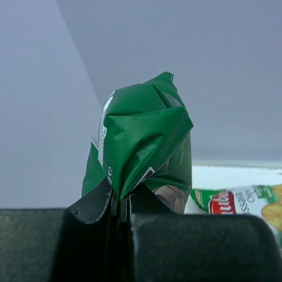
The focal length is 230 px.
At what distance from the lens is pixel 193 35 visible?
0.459 meters

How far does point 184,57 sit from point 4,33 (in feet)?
1.129

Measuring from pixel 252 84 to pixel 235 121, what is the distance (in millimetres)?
106

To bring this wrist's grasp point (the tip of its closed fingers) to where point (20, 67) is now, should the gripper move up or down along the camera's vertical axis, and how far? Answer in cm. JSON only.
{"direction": "up", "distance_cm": 15.7}

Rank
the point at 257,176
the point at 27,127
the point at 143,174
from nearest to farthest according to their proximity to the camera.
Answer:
the point at 143,174
the point at 27,127
the point at 257,176

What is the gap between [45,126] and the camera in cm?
45.8

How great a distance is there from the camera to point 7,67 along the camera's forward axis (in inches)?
14.80

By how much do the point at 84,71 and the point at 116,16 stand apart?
0.163 m

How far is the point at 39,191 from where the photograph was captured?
1.447 feet

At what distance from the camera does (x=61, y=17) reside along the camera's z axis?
496 mm

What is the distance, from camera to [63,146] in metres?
0.506

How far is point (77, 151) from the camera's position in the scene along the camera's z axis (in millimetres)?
551

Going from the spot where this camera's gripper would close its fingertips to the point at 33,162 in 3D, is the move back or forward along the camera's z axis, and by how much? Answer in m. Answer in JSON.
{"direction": "forward", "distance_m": 0.280}

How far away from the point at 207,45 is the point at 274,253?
496 millimetres

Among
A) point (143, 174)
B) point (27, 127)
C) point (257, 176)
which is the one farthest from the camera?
point (257, 176)

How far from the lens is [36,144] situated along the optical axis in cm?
43.4

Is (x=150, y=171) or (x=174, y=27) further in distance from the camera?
(x=174, y=27)

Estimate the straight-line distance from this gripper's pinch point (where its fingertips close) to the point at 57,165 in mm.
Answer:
380

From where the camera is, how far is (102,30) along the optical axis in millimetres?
501

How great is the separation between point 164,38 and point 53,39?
9.22 inches

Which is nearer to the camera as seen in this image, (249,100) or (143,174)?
(143,174)

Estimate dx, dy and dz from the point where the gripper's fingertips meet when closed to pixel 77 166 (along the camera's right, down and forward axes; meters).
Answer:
(-0.143, 0.036, 0.404)

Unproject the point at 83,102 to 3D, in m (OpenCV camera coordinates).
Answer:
(-0.145, -0.097, 0.578)

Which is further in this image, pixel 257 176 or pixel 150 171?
pixel 257 176

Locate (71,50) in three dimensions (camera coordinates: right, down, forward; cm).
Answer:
(-16.2, -21.2, 53.1)

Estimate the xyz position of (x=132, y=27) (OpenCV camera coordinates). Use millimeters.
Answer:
(-18, -237, 480)

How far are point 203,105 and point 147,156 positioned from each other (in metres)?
0.504
